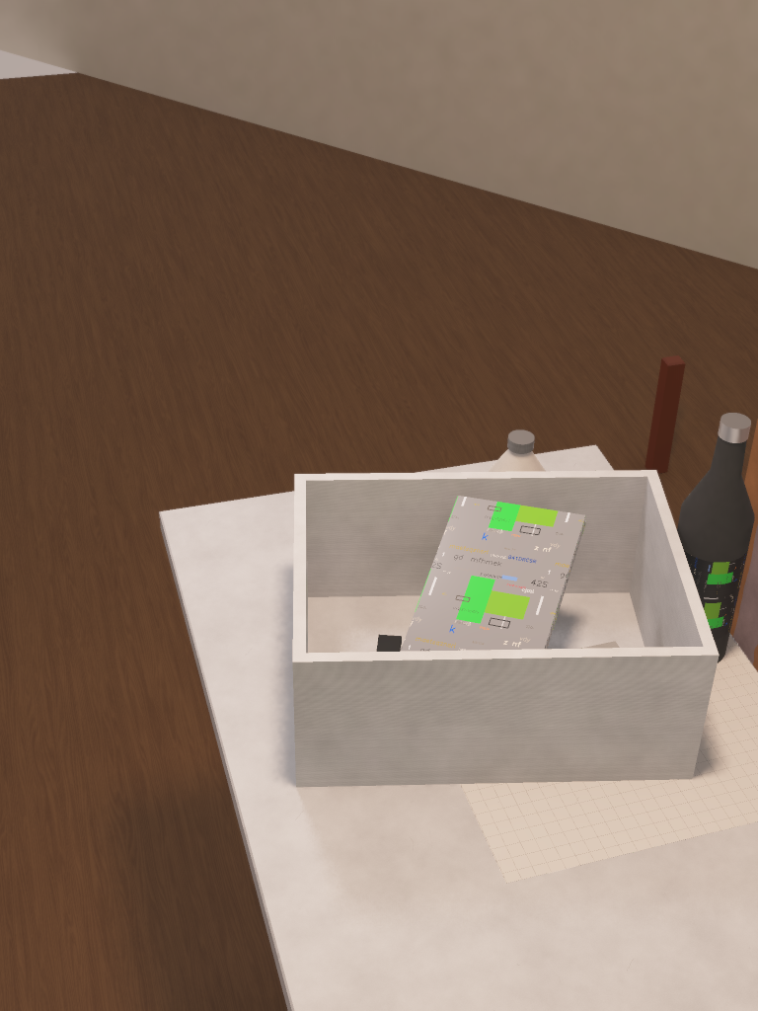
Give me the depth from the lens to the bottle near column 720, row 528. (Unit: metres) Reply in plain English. It's 1.47m away.
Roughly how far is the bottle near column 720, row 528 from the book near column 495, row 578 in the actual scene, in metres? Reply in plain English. Approximately 0.23m.
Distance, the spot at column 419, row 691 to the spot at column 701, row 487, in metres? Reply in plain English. They're about 0.37m apart.
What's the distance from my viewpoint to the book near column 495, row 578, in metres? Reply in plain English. It's 1.48m away.
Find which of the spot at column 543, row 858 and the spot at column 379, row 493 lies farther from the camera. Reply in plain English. The spot at column 379, row 493 is the more distant one.
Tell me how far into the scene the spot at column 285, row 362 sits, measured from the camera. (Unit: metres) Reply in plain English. The spot at column 285, row 362 sits about 3.87m away.
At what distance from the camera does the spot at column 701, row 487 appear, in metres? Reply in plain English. About 1.48m from the camera.
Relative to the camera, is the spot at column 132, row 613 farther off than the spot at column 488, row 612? yes
